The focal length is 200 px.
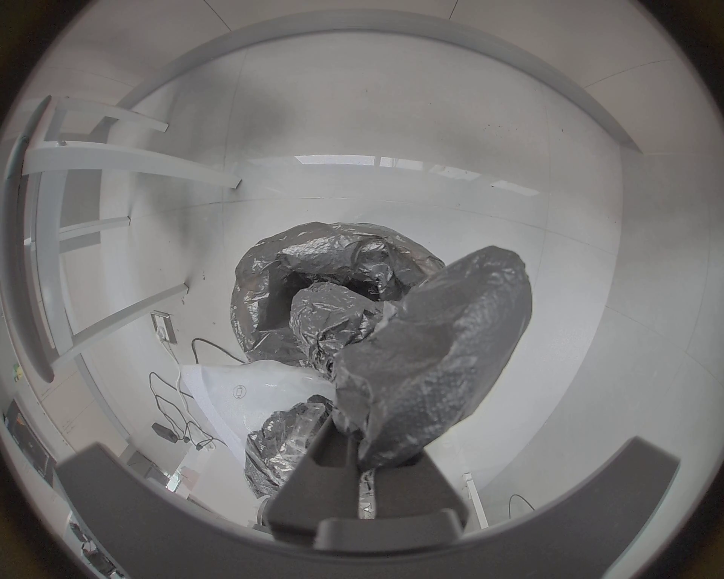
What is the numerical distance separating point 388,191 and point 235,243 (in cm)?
36.4

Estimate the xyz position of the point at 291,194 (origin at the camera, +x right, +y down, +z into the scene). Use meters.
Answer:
(-0.147, -0.199, 0.370)

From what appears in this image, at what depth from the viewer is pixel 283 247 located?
12.9 cm

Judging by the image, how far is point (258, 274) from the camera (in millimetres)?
133

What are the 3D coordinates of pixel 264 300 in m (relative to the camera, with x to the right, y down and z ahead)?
(-0.073, 0.008, 0.138)

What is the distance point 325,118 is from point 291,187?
0.542 ft

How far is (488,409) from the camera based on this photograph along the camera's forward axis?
0.556 meters

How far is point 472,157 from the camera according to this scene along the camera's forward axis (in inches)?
13.21

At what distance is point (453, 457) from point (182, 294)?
1.194m

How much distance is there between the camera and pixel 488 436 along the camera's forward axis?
0.611 m

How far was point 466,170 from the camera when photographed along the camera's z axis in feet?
1.133

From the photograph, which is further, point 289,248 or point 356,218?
point 356,218

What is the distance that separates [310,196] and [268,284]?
306mm

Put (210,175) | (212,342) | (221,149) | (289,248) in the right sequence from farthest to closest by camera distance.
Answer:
(212,342), (221,149), (210,175), (289,248)

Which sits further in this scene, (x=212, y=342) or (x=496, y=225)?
(x=212, y=342)

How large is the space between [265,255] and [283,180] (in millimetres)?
323

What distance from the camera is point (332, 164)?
0.351 meters

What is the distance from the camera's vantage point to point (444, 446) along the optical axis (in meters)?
0.619

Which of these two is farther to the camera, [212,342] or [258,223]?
[212,342]

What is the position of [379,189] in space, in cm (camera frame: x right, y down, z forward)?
(3.6, -20.2, 36.6)

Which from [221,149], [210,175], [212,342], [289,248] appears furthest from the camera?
[212,342]

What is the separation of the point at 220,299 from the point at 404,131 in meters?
0.588

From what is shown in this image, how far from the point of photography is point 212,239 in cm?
39.8
